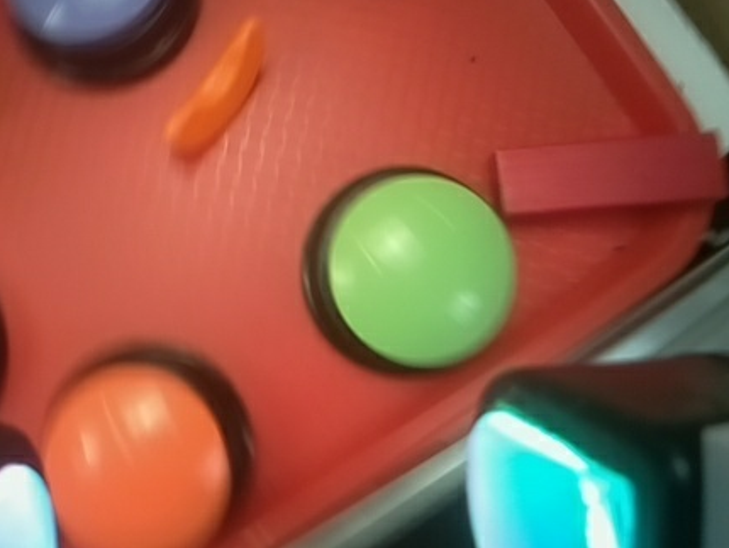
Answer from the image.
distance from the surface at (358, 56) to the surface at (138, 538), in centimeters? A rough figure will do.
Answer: 22 cm.
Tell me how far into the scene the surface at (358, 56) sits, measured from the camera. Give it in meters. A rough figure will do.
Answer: 0.25 m.
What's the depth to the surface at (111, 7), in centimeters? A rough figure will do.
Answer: 21 cm.
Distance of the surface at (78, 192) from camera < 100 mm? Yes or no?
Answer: No.
